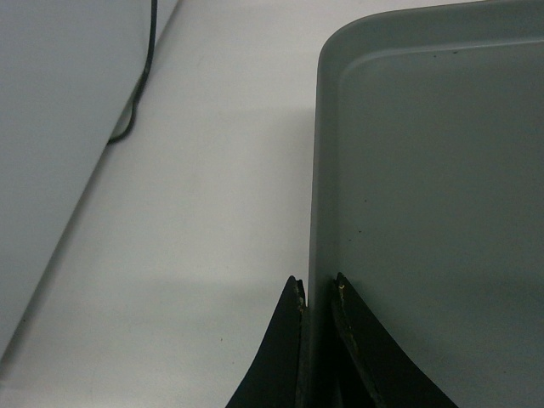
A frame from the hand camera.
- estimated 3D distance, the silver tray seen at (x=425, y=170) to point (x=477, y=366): 2.6 inches
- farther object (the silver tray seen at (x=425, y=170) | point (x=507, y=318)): The silver tray seen at (x=425, y=170)
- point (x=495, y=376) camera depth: 3.4 inches
